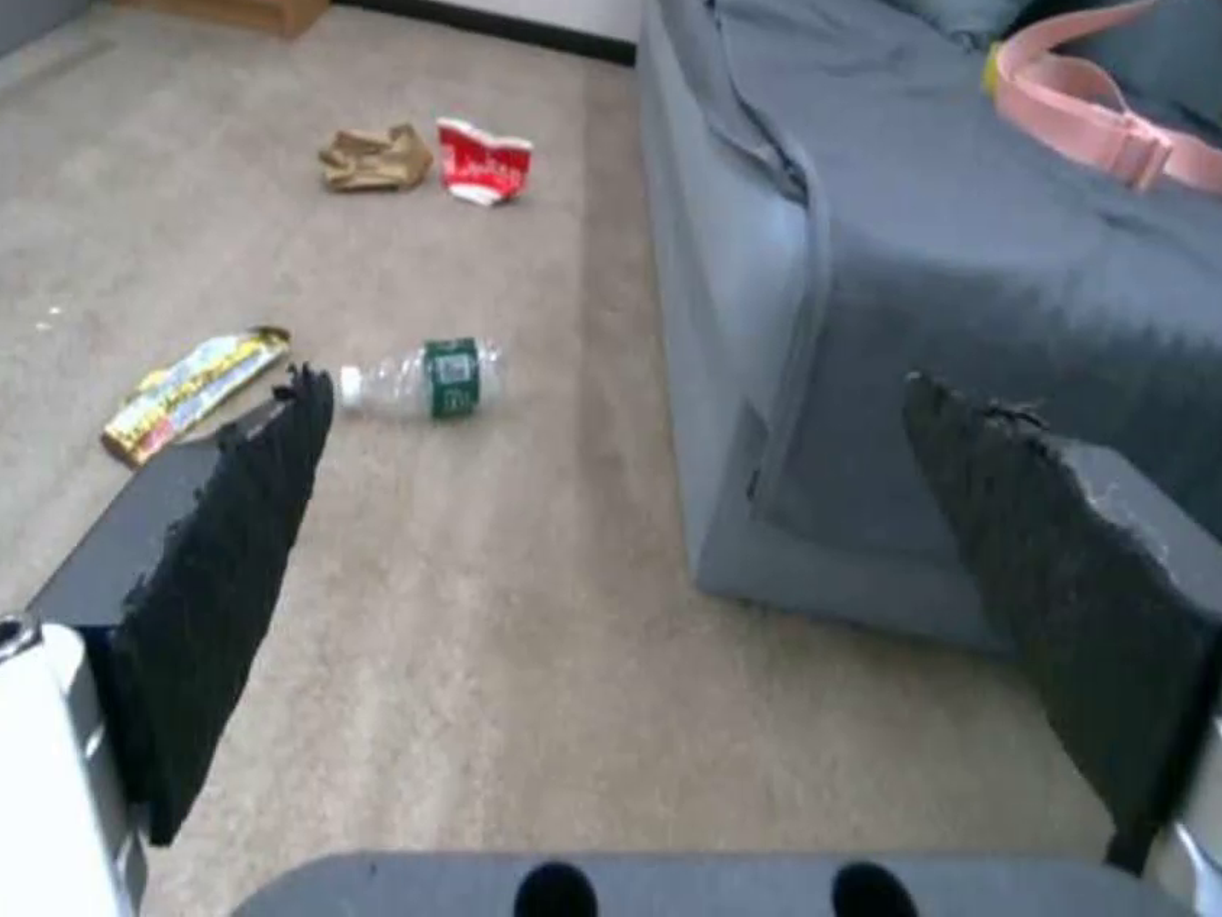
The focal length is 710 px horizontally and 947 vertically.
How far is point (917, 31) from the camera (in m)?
1.081
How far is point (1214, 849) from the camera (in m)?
0.072
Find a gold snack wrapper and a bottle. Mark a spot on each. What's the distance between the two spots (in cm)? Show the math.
Gold snack wrapper: at (180, 393), depth ≈ 73.0 cm
Bottle: at (449, 378), depth ≈ 78.0 cm
Offset across the image ≈ 27.4 cm
Depth offset = 78.0 - 73.0 = 5.0 cm
Distance = √(offset across the image² + depth offset²) = √(27.4² + 5.0²) = 27.9 cm
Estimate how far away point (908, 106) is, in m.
0.767
